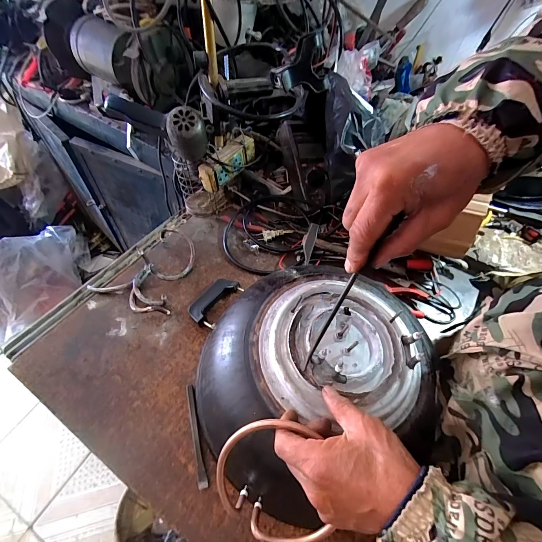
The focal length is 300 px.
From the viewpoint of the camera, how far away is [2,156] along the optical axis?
1.232 m

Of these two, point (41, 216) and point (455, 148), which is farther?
point (41, 216)

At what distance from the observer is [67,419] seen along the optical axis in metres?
0.416

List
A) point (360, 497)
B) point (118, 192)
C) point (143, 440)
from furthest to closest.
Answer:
point (118, 192) → point (143, 440) → point (360, 497)

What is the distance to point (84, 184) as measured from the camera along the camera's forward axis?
1070mm

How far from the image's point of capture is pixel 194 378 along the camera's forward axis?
46.0 cm

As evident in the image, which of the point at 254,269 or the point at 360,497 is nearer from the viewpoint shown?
the point at 360,497

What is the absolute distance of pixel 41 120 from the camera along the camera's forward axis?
1.006 metres

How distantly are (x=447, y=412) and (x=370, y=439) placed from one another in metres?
0.139

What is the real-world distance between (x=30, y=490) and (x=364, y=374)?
4.287 ft

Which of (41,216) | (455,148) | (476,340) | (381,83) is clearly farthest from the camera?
(41,216)

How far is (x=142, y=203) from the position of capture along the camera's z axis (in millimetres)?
967

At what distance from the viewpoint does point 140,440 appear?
0.403 metres

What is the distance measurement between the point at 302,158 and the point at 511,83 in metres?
0.475

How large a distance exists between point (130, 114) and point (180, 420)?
18.20 inches

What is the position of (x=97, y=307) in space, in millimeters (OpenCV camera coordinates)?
(-301, 63, 513)

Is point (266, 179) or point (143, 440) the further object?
point (266, 179)

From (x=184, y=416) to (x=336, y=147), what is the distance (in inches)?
20.30

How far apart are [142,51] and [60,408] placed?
69.8 cm

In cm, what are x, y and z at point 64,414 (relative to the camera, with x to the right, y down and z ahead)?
(-29.2, 20.3, 41.9)

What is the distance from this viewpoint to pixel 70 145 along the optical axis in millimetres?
950

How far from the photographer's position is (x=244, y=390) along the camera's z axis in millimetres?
338

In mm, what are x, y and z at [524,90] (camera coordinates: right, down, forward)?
(167, -119, 195)
